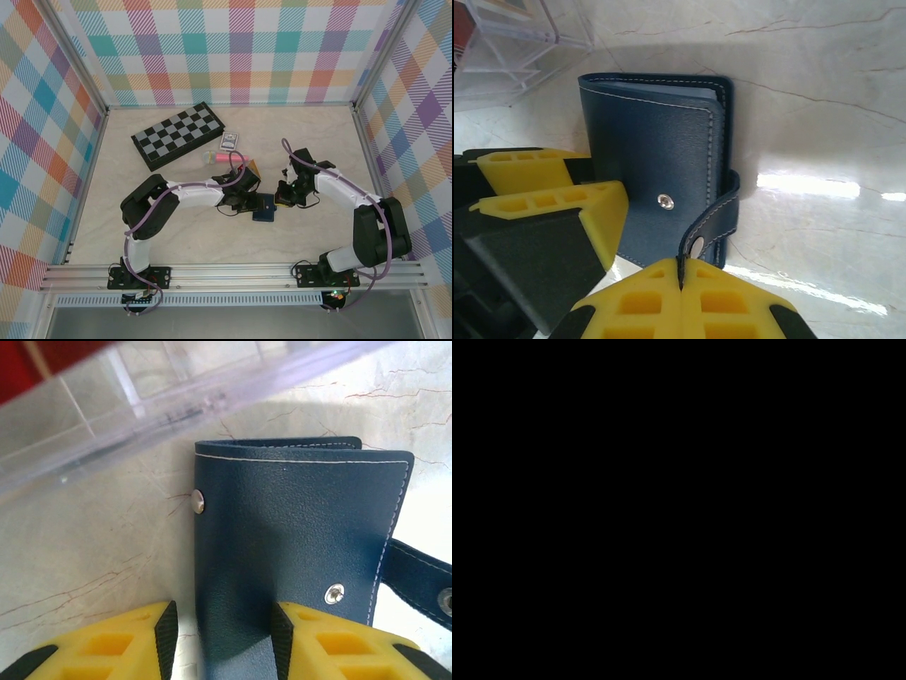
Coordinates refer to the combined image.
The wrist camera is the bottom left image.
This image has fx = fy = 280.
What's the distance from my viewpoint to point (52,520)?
Approx. 7.0 cm
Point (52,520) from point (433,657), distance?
Approx. 29.5 cm
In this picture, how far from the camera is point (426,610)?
Approx. 9.7 cm
